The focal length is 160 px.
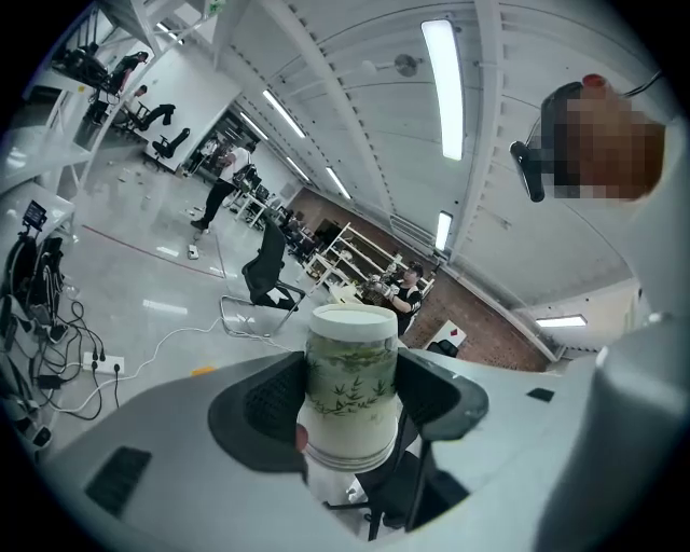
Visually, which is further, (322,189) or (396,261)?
(322,189)

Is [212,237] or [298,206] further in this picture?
[298,206]

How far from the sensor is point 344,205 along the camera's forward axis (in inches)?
213.79

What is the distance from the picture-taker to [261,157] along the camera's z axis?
4.71 meters

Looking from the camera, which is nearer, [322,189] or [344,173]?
[344,173]

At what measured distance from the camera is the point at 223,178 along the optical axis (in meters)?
1.86

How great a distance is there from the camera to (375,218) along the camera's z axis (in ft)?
16.84

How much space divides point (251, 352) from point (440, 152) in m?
3.13

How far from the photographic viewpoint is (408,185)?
2.84m

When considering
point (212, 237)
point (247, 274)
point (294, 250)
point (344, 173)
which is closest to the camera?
point (247, 274)

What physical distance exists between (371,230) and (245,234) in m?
3.66

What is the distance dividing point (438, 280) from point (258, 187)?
5641 millimetres

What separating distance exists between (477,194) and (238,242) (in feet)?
13.30

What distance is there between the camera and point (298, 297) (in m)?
2.90

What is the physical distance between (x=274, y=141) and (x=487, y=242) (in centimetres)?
698.4

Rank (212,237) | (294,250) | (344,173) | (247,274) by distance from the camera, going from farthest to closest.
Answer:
(294,250), (344,173), (212,237), (247,274)

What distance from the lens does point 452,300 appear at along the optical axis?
3842 millimetres

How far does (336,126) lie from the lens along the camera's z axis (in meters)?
2.47

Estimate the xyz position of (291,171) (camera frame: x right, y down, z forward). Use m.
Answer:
(-2.056, -3.855, 5.315)

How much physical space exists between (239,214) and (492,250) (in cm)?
598.8

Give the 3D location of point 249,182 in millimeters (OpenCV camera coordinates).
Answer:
(-1525, -1451, 2132)

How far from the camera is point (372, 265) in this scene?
476.0 centimetres

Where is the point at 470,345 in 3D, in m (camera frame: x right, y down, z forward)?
(3.161, 1.809, 3.371)
